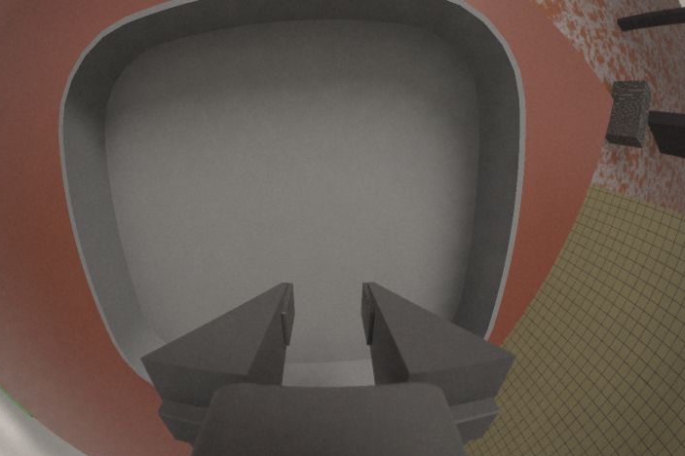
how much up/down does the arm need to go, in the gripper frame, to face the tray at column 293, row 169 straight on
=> Up: 5.4 centimeters.
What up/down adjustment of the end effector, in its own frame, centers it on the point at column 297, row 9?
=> Up: 14.6 centimeters.
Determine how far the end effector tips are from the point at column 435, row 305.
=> 11.0 centimeters.
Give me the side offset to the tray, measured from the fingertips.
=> Left: 2.0 centimeters.
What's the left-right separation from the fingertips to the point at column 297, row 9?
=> Left: 1.6 centimeters.
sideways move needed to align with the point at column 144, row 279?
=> Left: 13.7 centimeters.
